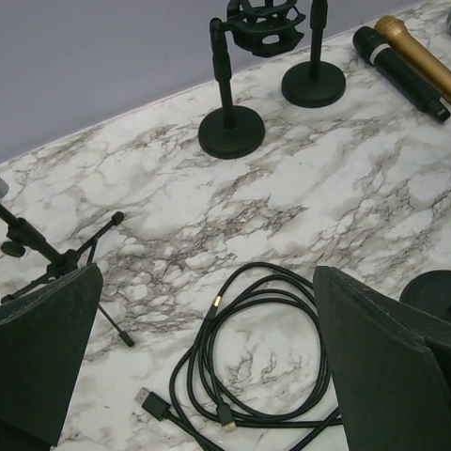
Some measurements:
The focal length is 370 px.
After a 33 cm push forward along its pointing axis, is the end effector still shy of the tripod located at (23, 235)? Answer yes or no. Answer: No
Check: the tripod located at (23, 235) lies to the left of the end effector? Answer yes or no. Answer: Yes
